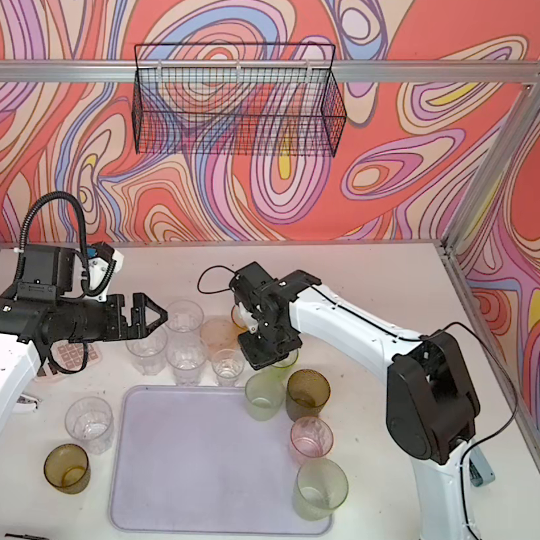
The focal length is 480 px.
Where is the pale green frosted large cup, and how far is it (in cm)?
(321, 486), 83.7 cm
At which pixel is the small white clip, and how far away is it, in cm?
(28, 405), 93.6 cm
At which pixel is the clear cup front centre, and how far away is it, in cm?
(186, 354), 100.5 cm
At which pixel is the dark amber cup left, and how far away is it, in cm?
(67, 468), 85.7 cm
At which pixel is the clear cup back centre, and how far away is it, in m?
(184, 317), 1.048 m
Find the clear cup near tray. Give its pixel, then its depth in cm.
(90, 420), 91.6 cm
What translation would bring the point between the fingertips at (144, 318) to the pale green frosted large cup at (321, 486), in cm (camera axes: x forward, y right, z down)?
5.2, 29.9, 29.3
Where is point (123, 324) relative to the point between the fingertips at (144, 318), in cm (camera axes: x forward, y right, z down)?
-9.9, -2.0, 0.3
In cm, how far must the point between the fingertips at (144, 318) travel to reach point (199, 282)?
11.2
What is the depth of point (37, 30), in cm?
87.5
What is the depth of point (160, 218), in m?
1.210
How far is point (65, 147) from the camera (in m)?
1.063
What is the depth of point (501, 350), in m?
1.084
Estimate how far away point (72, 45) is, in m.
0.899
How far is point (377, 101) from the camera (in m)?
0.994
